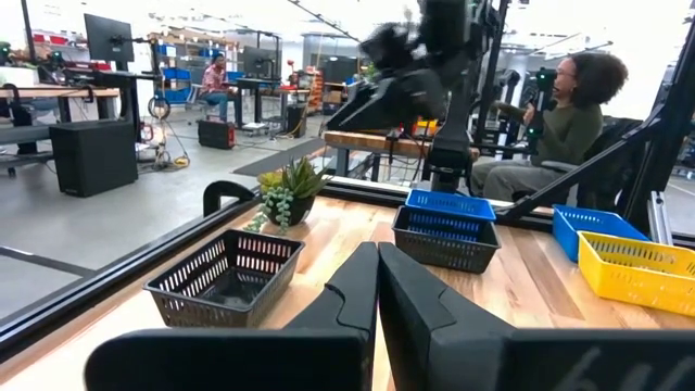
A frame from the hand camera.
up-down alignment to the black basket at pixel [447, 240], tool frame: 17 cm down
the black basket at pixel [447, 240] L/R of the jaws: Right
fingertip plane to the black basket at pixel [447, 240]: 35 cm
